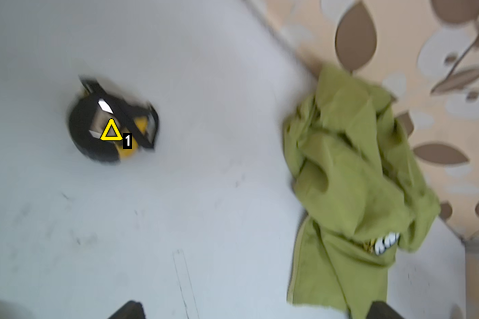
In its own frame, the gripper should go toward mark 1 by 5.3 inches to the left and 1.4 inches up.
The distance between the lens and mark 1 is 8.5 inches.
